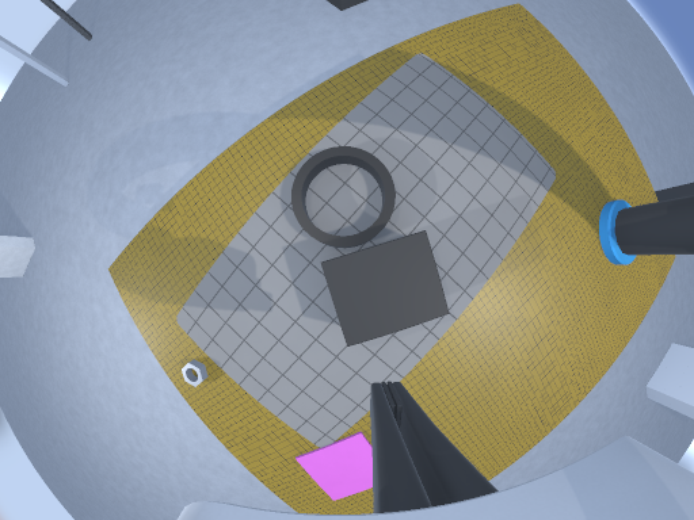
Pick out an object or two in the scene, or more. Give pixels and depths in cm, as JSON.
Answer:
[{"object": "nut", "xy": [191, 375], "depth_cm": 27.1}, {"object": "box", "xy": [385, 287], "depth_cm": 20.5}, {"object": "tile", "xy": [340, 466], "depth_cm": 26.8}]

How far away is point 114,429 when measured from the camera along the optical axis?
105.6 centimetres

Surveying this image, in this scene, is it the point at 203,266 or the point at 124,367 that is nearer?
the point at 203,266

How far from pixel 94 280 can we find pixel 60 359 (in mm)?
763

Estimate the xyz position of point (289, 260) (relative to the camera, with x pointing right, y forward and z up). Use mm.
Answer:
(-57, 274, -1)

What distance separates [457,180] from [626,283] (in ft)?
1.04

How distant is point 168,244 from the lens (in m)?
0.28

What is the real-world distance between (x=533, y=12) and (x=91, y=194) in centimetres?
288.6

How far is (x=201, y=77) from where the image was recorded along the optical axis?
105.3cm

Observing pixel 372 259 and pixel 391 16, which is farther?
pixel 391 16

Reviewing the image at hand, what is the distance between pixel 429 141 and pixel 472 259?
0.13m

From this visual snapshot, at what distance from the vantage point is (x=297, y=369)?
0.896 feet

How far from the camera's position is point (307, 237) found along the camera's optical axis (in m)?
0.27

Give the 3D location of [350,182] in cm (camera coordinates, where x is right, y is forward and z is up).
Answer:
(0.3, 27.3, 7.8)

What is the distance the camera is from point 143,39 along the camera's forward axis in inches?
41.95

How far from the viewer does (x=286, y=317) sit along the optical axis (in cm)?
27.3

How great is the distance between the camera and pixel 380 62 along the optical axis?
27.4cm

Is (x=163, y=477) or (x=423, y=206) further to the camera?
(x=163, y=477)
